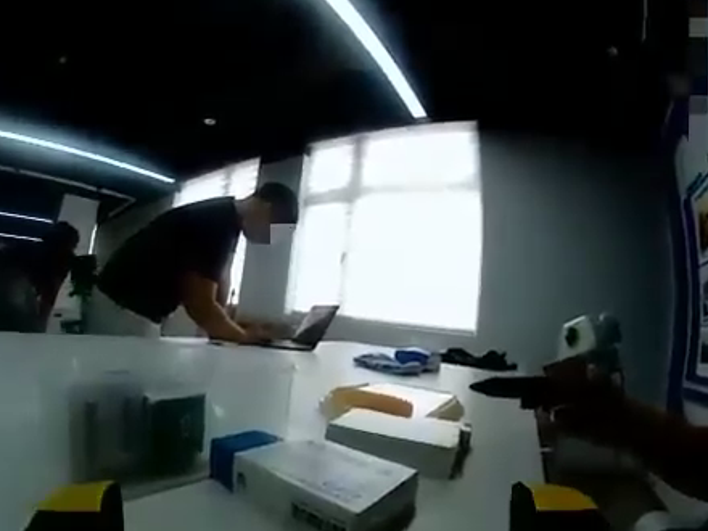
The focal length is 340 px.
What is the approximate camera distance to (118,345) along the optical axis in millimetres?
707

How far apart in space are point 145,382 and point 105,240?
23.194 ft

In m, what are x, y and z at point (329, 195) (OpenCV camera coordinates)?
(-0.241, -0.710, 3.383)

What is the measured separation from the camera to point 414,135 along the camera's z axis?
3.01 metres

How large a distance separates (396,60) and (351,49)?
691mm

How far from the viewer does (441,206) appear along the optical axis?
2.76m

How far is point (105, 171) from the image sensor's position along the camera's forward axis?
12.929 ft

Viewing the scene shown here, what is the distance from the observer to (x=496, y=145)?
259.3 cm

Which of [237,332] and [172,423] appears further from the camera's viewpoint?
[237,332]

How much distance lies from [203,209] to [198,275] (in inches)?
10.42

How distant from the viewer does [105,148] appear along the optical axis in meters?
3.46

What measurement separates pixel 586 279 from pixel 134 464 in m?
2.62

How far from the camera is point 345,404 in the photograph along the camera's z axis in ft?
1.39

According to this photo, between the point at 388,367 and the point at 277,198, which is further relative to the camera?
the point at 277,198

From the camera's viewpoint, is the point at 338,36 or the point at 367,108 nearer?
the point at 338,36

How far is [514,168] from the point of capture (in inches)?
97.88

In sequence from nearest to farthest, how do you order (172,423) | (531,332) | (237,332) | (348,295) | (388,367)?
(172,423)
(388,367)
(237,332)
(531,332)
(348,295)

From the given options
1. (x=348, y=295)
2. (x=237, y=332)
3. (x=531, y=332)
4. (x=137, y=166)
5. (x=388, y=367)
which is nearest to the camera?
(x=388, y=367)

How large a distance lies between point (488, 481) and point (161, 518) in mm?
256

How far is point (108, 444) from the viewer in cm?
15.7

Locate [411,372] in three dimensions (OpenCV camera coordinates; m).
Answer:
(0.169, 0.305, 0.942)

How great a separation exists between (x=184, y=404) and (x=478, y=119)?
314.0 centimetres

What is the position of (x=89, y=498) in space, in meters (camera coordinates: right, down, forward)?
(-0.077, 0.064, 0.058)
